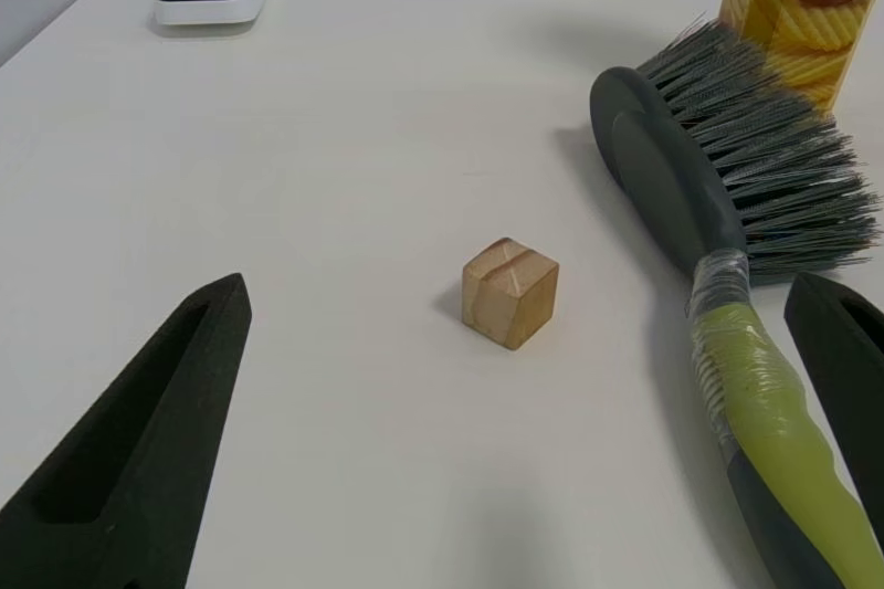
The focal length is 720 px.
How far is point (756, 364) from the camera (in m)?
0.205
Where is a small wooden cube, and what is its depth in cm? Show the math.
Pixel: (512, 292)
Edge pixels: (485, 336), (529, 247)
Apparent size = √((529 - 485)² + (336 - 247)²) = 99 px
True size ≈ 3.5 cm
Distance = focal length × true size / apparent size = 720 × 3.5 / 99 = 25.5 cm
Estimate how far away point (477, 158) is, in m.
0.351
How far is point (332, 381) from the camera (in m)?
0.241
